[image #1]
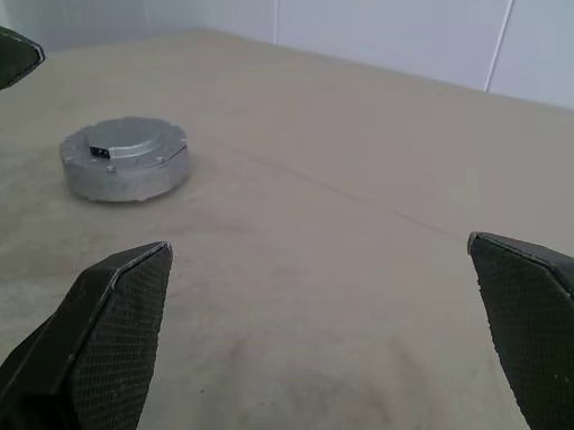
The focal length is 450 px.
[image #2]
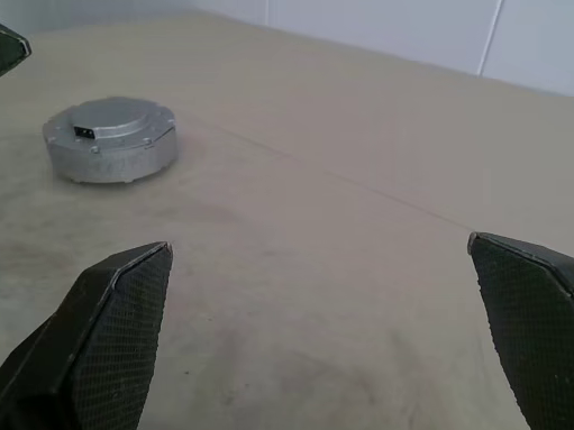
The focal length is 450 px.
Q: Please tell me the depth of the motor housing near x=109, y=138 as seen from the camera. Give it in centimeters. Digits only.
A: 30
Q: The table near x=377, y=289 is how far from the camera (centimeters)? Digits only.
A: 24
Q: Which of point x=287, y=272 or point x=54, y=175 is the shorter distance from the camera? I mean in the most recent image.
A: point x=287, y=272
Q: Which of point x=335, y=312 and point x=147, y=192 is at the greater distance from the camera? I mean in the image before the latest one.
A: point x=147, y=192
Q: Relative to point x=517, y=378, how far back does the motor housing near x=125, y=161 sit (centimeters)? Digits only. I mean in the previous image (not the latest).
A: 22
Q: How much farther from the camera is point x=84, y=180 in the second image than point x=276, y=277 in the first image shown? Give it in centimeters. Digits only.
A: 4
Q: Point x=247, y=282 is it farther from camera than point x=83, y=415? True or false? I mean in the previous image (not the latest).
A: true
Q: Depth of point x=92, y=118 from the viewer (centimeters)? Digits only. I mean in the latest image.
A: 30
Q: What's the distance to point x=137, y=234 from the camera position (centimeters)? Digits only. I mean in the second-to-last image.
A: 29
